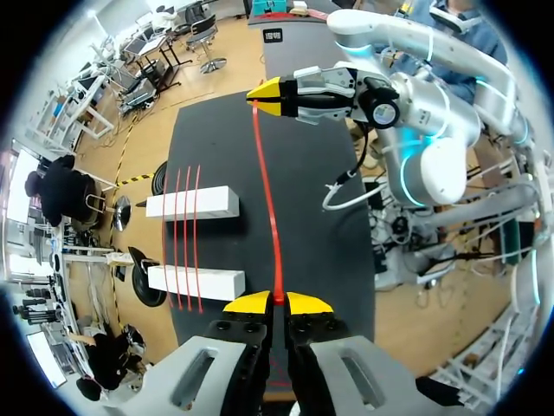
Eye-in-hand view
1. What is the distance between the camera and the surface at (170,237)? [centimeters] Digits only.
54.2
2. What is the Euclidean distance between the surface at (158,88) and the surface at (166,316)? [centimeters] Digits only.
275.1
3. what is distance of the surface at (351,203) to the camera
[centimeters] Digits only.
49.5
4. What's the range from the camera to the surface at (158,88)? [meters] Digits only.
1.646
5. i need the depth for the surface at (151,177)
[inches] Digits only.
57.4
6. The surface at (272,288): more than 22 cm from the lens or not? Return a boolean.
true
